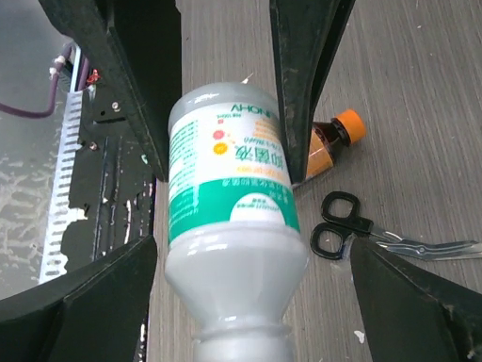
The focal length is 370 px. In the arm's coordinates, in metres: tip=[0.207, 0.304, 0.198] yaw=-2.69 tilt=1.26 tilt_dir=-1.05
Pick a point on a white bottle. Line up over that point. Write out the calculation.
White bottle: at (238, 257)
Going straight down, the gripper lands at: (252, 245)
Error right in the image ≈ 0.007 m, after correcting for the viewing angle (in raw pixels, the point is left of the landing spot)
Error up in the image ≈ -0.016 m
Image right, in the arm's axes = (cos(yaw), sin(yaw)) = (cos(-2.69), sin(-2.69)) = (-0.900, -0.436)
Image up, in the arm's axes = (-sin(yaw), cos(yaw)) = (0.436, -0.900)
Move = error right · image right + error up · image up = 0.007 · (-0.900, -0.436) + (-0.016) · (0.436, -0.900) = (-0.013, 0.011) m
Target = tip + move = (0.207, 0.304) + (-0.013, 0.011) = (0.194, 0.315) m
Distance to move = √((-0.013)² + 0.011²) = 0.017 m
Lined up before the move (within 0.02 m)? 0.017 < 0.02, so yes
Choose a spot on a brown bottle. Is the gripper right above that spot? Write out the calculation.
Brown bottle: at (336, 135)
Going straight down, the gripper lands at: (252, 245)
Error right in the image ≈ 0.042 m
Error up in the image ≈ 0.134 m
Image right, in the arm's axes = (cos(yaw), sin(yaw)) = (cos(-2.69), sin(-2.69)) = (-0.900, -0.436)
Image up, in the arm's axes = (-sin(yaw), cos(yaw)) = (0.436, -0.900)
Move = error right · image right + error up · image up = 0.042 · (-0.900, -0.436) + 0.134 · (0.436, -0.900) = (0.021, -0.139) m
Target = tip + move = (0.207, 0.304) + (0.021, -0.139) = (0.228, 0.165) m
Distance to move = √(0.021² + (-0.139)²) = 0.141 m
Lined up (within 0.02 m)? 0.141 ≥ 0.02, so no
